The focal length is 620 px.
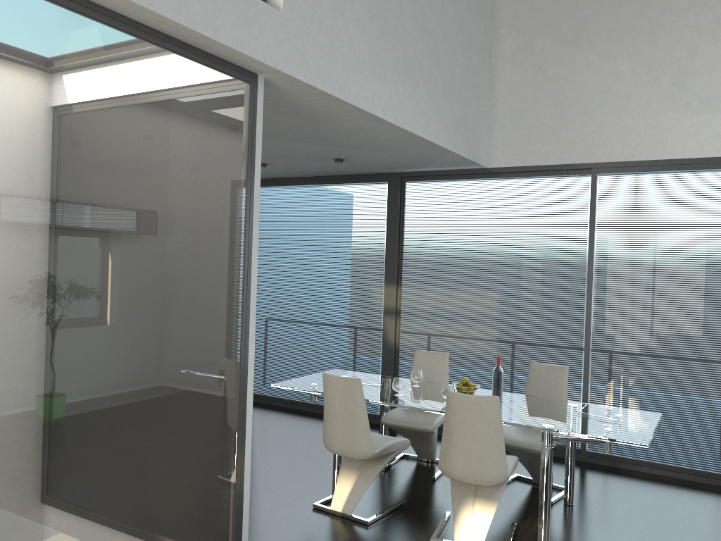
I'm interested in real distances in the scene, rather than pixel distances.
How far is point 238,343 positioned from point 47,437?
109 cm

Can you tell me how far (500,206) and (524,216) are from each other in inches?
10.5

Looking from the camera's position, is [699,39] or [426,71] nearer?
[426,71]

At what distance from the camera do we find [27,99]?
224 cm

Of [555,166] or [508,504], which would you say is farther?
[555,166]

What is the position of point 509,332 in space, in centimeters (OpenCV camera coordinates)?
(144, 60, 604)

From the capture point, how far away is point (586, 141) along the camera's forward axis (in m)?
5.67

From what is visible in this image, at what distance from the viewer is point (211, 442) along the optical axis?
10.3ft

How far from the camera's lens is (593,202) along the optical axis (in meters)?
5.64

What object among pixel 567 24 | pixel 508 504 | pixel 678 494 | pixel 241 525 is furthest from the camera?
pixel 567 24

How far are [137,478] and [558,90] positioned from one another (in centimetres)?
490

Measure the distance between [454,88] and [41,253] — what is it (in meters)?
3.90

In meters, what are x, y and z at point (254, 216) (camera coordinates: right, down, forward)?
(-0.57, -0.29, 3.35)

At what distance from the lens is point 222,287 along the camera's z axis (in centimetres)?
316

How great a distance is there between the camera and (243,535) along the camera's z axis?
3.36 metres

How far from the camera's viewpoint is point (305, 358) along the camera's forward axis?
7.22 metres

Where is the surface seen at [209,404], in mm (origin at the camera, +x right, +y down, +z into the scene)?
(-752, 668, 3107)

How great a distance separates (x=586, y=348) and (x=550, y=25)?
9.88ft

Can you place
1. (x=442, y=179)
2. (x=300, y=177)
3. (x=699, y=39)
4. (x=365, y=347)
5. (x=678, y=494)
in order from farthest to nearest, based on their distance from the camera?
1. (x=300, y=177)
2. (x=365, y=347)
3. (x=442, y=179)
4. (x=699, y=39)
5. (x=678, y=494)

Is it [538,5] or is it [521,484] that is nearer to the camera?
[521,484]

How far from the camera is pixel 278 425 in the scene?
21.4 feet

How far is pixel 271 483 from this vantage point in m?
4.80

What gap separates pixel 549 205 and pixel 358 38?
9.06 ft
